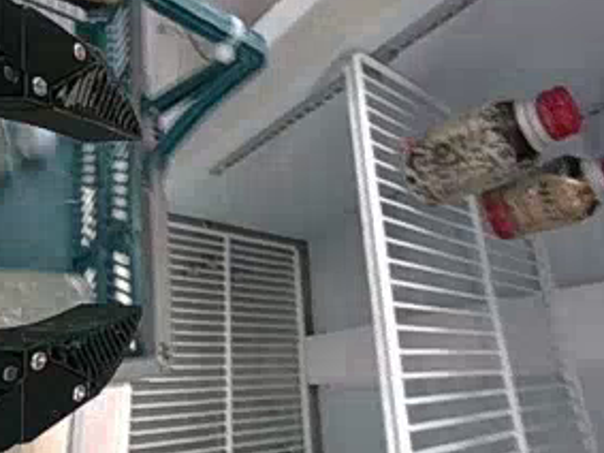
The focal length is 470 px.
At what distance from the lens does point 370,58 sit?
1.357 ft

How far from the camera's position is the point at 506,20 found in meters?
0.395

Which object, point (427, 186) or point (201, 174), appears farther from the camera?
point (201, 174)

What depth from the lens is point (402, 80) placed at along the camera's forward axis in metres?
0.443

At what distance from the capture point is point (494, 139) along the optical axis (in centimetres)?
34.2

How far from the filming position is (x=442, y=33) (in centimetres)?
40.2

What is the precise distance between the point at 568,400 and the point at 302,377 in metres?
0.430

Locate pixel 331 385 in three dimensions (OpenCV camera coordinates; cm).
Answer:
(5.2, 27.7, 81.2)

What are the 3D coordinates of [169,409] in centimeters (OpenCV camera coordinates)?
(-19.0, 26.2, 66.3)

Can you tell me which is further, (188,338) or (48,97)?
(188,338)

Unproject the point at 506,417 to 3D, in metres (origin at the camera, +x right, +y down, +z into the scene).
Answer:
(0.251, 0.235, 0.574)

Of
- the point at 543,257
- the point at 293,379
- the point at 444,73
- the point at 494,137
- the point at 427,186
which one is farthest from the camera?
the point at 293,379

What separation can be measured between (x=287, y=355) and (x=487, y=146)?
0.579m

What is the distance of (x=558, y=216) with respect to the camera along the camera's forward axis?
0.434 m

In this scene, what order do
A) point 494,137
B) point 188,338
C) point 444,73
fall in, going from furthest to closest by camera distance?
1. point 188,338
2. point 444,73
3. point 494,137

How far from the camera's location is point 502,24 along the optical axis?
1.312 feet

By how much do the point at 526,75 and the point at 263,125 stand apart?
0.275 m

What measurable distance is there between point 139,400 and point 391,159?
0.477 meters

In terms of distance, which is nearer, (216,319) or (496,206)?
(496,206)

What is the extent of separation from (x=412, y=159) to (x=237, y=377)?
505 mm

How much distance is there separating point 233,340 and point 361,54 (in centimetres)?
51.4

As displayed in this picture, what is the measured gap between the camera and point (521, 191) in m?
0.449

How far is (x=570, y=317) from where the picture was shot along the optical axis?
54.2cm
